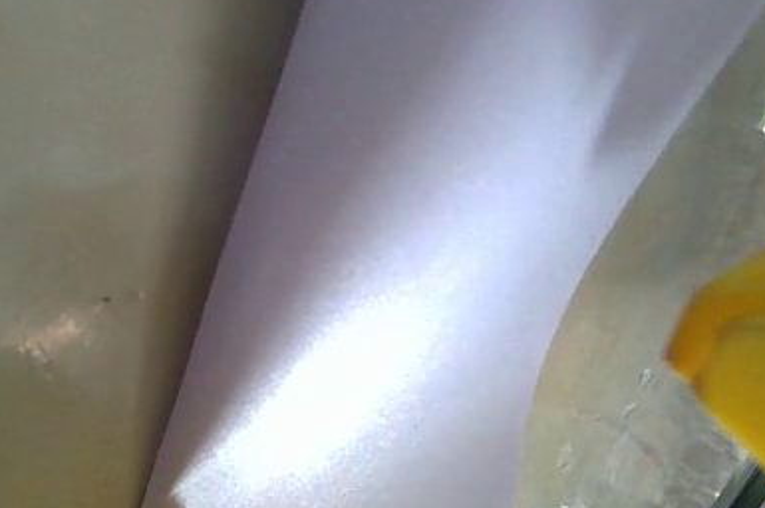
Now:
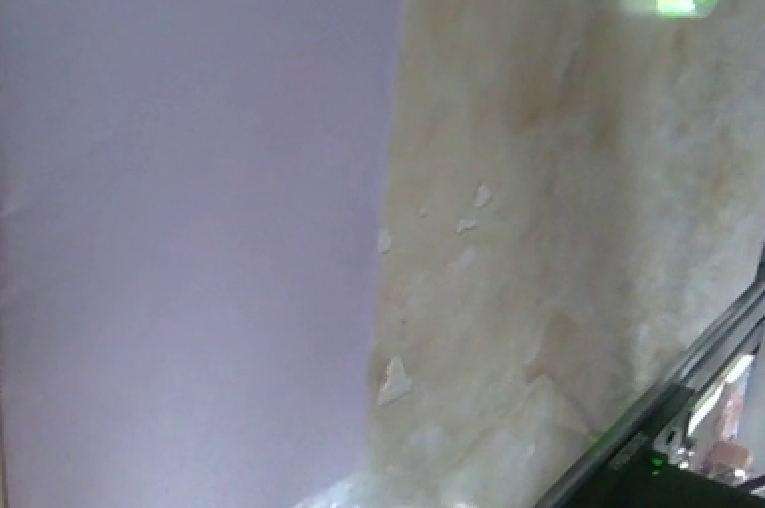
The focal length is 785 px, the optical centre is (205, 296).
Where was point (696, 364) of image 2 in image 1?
out of view
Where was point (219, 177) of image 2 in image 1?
[446, 468]
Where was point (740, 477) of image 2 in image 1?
out of view
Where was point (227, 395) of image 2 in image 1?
out of view
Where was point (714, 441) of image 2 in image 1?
out of view
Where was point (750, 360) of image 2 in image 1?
out of view
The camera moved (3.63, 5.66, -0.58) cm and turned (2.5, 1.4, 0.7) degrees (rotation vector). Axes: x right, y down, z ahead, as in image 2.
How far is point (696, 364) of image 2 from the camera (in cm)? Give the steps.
In image 1: out of view, so can't triangulate
Estimated depth: about 46.7 cm
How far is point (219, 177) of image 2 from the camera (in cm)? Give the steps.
In image 1: (446, 468)
Lens distortion: small
With the camera's turn undone = (446, 468) rotated by (-2.5, -1.4, -0.7) degrees = (430, 500)
Disparity in y = 500 - 177 = 323 px
Pixels from centre = 500 - 296 = 204 px
Depth = (focal length * move down - pixels from centre * move ahead) / disparity = (785 * 5.66 - 204 * (-0.58)) / 323 = (4443.1 - (-118.32)) / 323 = 4561.42 / 323 = 14.1 cm
